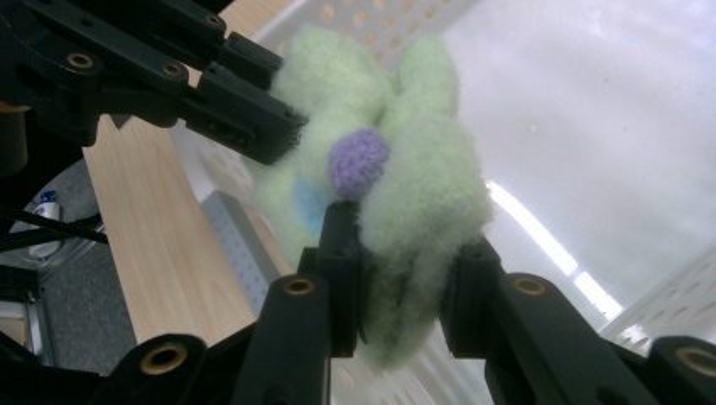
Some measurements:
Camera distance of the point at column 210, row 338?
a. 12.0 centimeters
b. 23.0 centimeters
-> b
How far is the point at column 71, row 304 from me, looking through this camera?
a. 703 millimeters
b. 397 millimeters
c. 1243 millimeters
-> c
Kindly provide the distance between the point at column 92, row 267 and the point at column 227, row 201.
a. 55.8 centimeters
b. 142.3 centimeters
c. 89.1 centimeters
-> b
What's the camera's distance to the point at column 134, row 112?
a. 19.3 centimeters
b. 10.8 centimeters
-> b
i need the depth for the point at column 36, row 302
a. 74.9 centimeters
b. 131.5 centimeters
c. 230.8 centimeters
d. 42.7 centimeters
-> b
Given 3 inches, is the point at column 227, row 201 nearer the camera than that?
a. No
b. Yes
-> a
